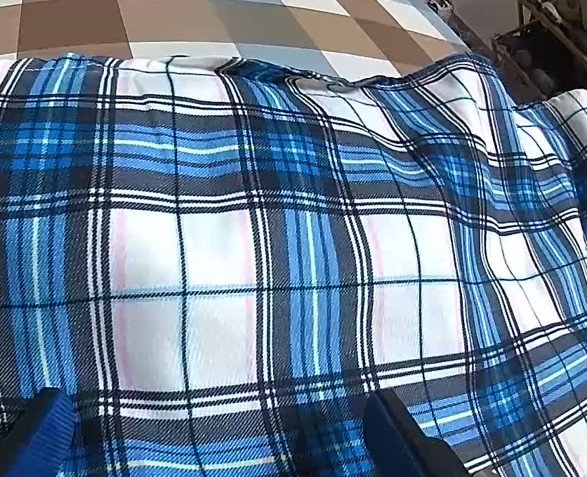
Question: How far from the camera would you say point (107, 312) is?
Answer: approximately 11.5 cm

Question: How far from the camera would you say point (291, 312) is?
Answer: approximately 13.9 cm

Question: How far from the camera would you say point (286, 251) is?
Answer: approximately 14.5 cm

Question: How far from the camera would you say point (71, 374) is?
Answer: approximately 10.7 cm

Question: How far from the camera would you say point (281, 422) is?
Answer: approximately 12.5 cm

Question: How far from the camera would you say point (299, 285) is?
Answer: approximately 14.3 cm

